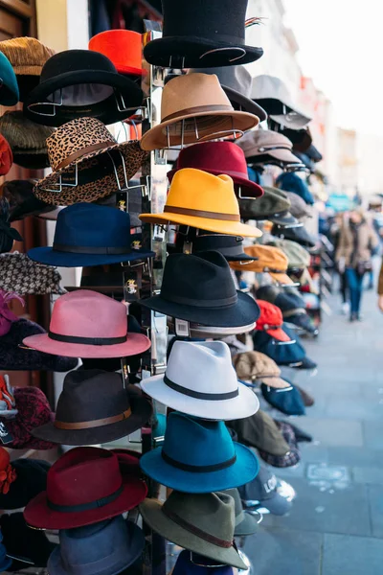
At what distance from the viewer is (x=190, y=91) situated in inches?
85.4

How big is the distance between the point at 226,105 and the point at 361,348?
755 centimetres

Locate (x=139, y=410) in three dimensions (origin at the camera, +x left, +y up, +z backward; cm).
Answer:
(22, -51, -236)

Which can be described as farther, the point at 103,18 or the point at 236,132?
the point at 103,18

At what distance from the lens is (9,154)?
7.66ft

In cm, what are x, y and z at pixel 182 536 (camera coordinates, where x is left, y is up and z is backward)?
(3, -93, -212)

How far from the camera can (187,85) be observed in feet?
7.15

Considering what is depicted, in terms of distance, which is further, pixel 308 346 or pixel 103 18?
pixel 308 346

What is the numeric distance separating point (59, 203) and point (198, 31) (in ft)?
3.07

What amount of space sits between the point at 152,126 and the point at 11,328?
43.1 inches

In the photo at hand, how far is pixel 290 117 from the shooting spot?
3824mm

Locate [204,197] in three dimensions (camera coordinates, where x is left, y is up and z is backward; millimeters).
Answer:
(-49, 341, -2162)

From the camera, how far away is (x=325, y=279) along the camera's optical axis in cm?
1242

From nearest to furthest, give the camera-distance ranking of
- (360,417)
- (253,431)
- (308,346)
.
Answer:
(253,431) < (360,417) < (308,346)

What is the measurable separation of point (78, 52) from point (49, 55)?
0.34 meters

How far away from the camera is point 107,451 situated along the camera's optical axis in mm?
2355

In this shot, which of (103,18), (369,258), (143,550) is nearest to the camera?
(143,550)

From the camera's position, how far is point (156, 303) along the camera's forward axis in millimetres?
2178

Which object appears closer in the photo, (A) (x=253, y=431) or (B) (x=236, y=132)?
(B) (x=236, y=132)

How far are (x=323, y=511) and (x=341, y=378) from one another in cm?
360

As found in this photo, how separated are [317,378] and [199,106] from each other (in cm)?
586

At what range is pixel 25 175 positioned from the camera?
397 centimetres

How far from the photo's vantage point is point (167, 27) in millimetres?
2143
